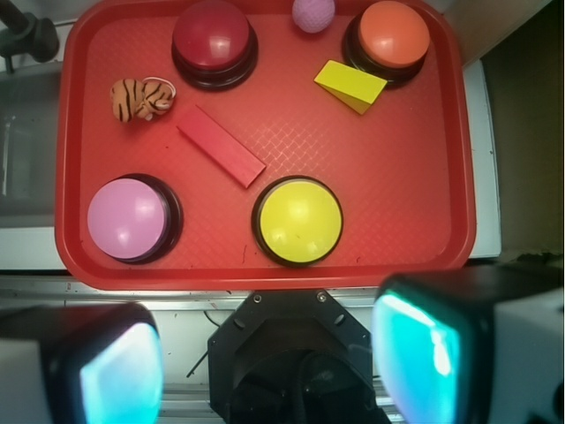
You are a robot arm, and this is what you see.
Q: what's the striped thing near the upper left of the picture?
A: it's a small orange and black tiger-striped toy.
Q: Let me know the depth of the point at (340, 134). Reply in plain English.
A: Close to 29.2 centimeters.
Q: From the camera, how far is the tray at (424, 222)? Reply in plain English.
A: Around 29.0 centimeters.
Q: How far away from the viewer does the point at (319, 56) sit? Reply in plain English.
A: Looks like 29.5 centimeters.
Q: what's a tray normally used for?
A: carrying or holding things
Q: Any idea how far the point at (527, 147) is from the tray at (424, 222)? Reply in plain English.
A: About 12.4 centimeters, straight-line.
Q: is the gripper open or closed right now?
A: it's open, with its two glowing fingertips spread well apart.
